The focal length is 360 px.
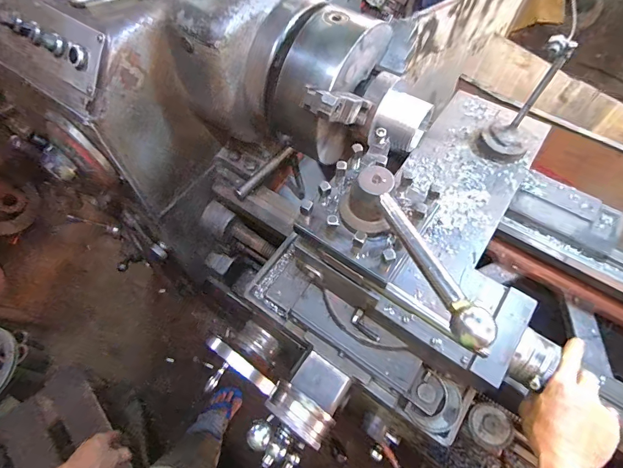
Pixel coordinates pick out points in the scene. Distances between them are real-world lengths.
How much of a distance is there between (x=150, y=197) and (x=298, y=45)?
0.395 m

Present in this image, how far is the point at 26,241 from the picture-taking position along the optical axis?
1614mm

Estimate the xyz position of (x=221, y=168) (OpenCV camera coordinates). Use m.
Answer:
(-0.203, -0.145, 0.786)

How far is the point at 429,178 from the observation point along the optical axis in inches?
25.81

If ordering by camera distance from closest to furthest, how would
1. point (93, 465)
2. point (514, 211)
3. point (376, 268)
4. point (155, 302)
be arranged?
1. point (376, 268)
2. point (93, 465)
3. point (514, 211)
4. point (155, 302)

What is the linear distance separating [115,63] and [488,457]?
1.130m

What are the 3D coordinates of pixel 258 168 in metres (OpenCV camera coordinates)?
(-0.113, -0.137, 0.745)

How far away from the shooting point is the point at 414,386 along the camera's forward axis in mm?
523

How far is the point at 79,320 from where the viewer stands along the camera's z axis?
148.1cm

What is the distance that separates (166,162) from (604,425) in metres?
0.736

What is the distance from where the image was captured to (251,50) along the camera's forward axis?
52.4 centimetres

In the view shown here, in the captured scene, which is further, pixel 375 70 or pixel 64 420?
pixel 64 420

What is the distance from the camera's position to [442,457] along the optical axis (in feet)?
3.187

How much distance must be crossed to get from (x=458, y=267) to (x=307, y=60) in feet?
1.155

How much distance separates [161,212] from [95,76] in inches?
11.72

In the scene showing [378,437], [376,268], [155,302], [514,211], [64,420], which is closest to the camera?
[376,268]

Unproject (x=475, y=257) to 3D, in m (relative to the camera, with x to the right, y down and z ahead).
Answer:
(0.259, 0.037, 0.582)

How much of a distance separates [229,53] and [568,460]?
62.3cm

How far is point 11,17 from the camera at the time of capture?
0.515m

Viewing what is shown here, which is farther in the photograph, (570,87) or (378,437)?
(570,87)

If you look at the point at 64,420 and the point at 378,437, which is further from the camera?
the point at 64,420

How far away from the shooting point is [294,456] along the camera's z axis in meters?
0.512

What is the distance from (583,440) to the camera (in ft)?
1.266
